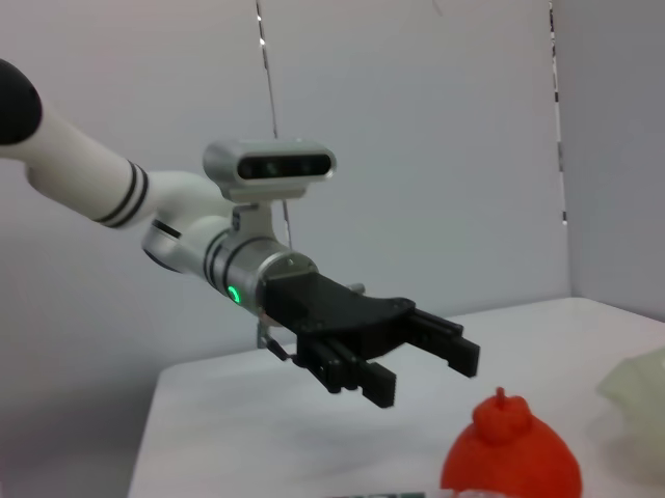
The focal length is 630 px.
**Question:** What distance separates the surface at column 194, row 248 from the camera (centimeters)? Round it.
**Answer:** Looks like 52 cm.

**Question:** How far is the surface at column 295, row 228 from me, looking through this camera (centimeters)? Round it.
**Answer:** 83 cm from the camera.

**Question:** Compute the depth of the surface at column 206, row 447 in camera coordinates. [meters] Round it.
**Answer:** The camera is 0.55 m from the surface at column 206, row 447.

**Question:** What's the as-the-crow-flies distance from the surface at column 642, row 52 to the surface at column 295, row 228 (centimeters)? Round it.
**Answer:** About 46 cm.

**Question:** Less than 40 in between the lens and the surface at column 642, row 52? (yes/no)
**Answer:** yes

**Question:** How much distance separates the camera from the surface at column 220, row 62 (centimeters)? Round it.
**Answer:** Maybe 78 cm.

